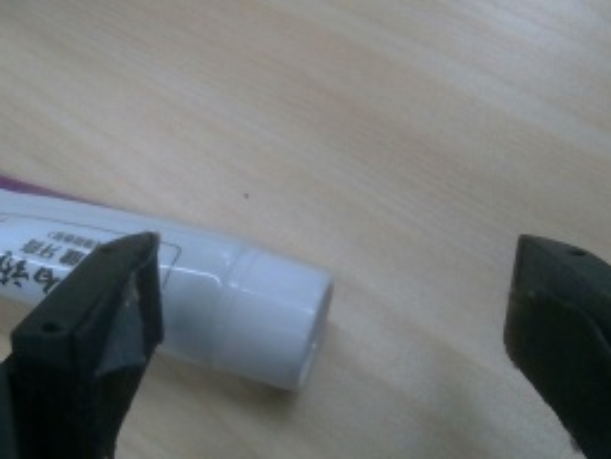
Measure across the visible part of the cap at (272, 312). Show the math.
Real size ≈ 2.6 cm
Edges: (251, 377), (290, 261)
Size in pixels = √((290 - 251)² + (377 - 261)²) = 122 px
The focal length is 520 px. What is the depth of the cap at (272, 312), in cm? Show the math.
Depth = focal length × real size / size in pixels = 520 × 2.6 / 122 = 11.1 cm
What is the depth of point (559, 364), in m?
0.081
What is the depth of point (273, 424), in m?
0.123
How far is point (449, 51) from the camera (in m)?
0.175
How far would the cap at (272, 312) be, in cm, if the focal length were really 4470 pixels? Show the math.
Depth = focal length × real size / size in pixels = 4470 × 2.6 / 122 = 95.3 cm
